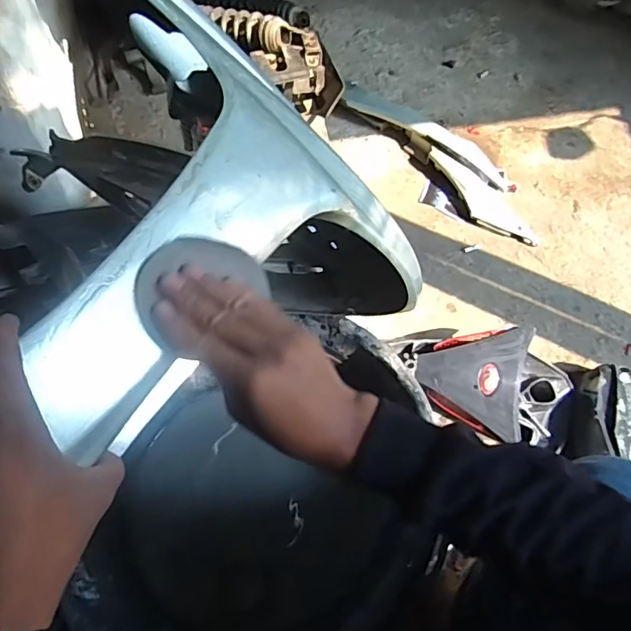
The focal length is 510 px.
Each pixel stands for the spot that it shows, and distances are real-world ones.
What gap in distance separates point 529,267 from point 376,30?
919 millimetres

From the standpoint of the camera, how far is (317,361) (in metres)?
0.336

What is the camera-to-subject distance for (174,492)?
2.410ft

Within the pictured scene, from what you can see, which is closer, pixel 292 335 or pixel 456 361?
pixel 292 335

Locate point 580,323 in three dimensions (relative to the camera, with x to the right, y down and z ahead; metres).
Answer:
(0.537, 0.016, 1.039)

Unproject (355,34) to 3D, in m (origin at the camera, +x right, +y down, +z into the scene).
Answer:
(0.121, -0.839, 1.535)

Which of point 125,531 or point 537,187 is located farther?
point 537,187

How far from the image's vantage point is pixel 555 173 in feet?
4.184

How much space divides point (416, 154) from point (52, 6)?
0.841m

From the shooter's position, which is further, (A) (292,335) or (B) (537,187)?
(B) (537,187)

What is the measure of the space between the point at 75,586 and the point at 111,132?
41.67 inches

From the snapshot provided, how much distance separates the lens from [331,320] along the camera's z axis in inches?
28.66

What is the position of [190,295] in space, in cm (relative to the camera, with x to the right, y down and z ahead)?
(-8.3, -1.3, 33.9)

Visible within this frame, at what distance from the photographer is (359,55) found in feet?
4.875

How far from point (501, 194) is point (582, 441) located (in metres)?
0.608

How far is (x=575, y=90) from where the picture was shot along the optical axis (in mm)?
1518

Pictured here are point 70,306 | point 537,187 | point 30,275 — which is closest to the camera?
point 70,306

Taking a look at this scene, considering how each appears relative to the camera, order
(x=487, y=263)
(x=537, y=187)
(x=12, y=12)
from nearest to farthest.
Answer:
(x=12, y=12) → (x=487, y=263) → (x=537, y=187)

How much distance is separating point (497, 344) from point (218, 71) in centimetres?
64.2

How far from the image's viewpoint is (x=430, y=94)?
1422mm

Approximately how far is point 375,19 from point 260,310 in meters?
1.560

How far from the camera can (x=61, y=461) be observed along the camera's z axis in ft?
0.916

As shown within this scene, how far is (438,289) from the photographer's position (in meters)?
1.070
